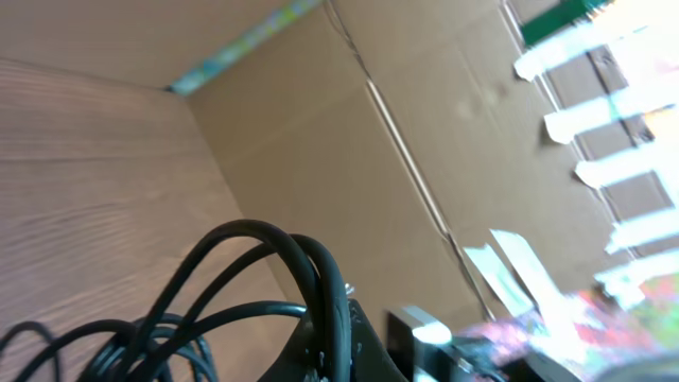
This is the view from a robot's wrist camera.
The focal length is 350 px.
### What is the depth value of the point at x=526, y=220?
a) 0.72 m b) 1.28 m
a

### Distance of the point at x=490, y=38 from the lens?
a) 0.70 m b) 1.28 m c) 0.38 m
a

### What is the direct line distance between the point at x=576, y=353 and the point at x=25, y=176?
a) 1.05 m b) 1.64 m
a

